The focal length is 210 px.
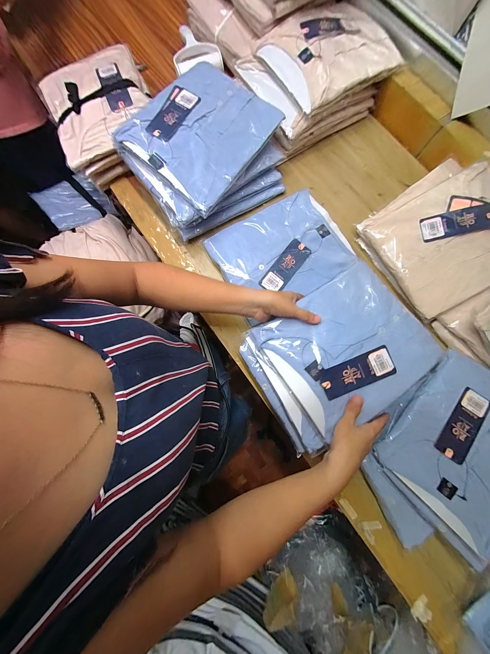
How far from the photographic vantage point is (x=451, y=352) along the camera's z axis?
0.391 meters

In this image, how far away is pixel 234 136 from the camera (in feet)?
1.339

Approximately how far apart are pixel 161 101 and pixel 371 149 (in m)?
0.454

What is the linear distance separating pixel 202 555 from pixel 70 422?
21.2 cm

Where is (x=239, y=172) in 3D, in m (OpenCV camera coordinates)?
(-0.010, -0.293, 0.404)

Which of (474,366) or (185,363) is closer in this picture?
(185,363)

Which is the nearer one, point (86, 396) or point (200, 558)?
point (86, 396)

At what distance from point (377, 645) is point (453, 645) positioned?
38.8 cm

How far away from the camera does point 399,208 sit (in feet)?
1.338

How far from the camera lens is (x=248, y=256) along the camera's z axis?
1.370 ft

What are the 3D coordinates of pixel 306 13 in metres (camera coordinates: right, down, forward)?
(0.129, -0.658, 0.448)

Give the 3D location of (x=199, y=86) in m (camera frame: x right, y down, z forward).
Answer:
(-0.089, -0.462, 0.410)

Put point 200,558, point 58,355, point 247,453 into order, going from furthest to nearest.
point 247,453 → point 200,558 → point 58,355

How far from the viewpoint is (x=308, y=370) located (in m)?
0.324

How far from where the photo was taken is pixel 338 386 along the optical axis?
1.057 ft

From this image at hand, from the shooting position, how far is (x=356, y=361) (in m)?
0.325

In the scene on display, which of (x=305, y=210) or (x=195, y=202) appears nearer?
(x=195, y=202)

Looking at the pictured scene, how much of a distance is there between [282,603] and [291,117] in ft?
3.737

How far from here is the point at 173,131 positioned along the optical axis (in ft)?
1.293

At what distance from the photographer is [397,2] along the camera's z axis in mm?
436

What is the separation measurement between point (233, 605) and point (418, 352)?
0.812 meters

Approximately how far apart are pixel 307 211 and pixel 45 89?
60.9cm

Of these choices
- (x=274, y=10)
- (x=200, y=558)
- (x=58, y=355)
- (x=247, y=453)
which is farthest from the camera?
(x=247, y=453)
